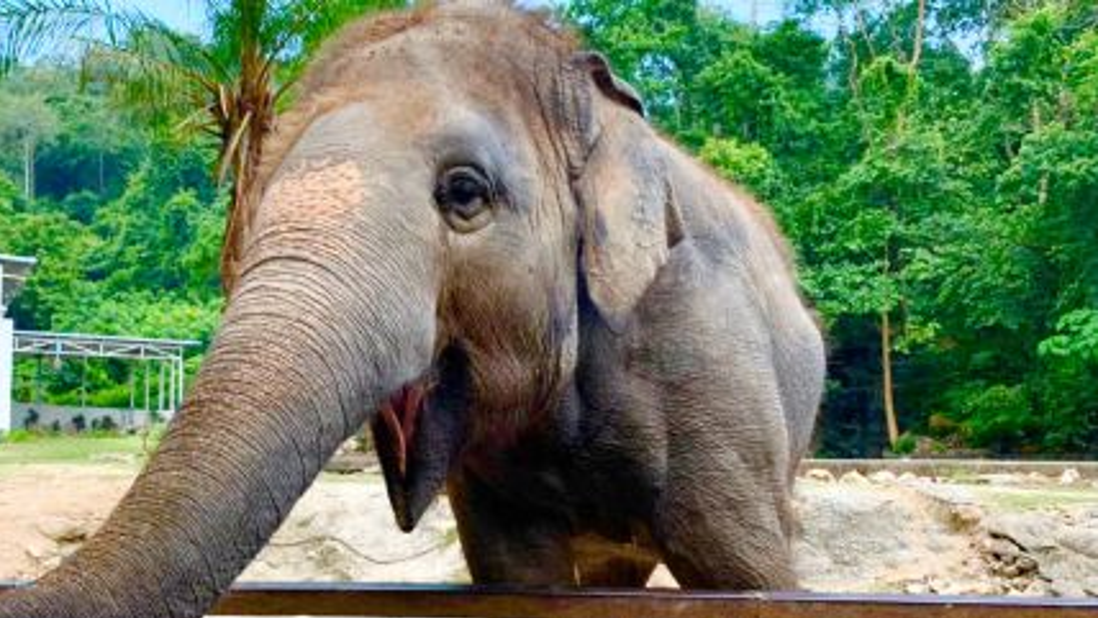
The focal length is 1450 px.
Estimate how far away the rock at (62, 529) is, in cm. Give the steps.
Opposite edges: (37, 527), (93, 527)
Real size ≈ 38.0 cm
Apparent size = 93 − 37 = 56 px
Depth = focal length × real size / apparent size = 1450 × 38.0 / 56 = 983.9 cm
